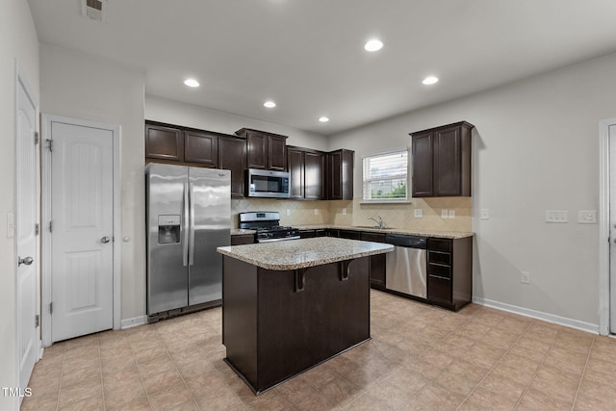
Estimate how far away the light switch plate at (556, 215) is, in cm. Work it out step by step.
Edge pixels: (545, 216), (567, 216)
Real size ≈ 24.5 cm
Size in pixels = 567 - 545 = 22 px
Focal length ≈ 290 px
Distance from the camera = focal length * real size / size in pixels = 290 * 24.5 / 22 = 323.0 cm
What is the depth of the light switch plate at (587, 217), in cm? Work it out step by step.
Edge pixels: (577, 216), (596, 216)
Real size ≈ 19.2 cm
Size in pixels = 596 - 577 = 19 px
Distance from the camera = focal length * real size / size in pixels = 290 * 19.2 / 19 = 293.1 cm
